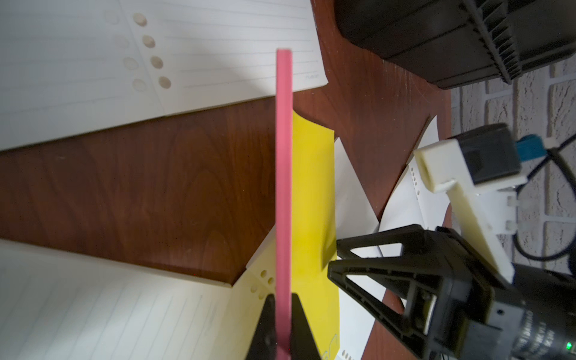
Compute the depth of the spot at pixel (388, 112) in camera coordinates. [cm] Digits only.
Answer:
28.1
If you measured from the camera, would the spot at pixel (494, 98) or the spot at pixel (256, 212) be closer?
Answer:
spot at pixel (256, 212)
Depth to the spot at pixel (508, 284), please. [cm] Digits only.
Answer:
12.4
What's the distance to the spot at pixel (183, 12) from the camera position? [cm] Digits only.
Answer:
11.7
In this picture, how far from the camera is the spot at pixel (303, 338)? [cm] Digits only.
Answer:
6.7
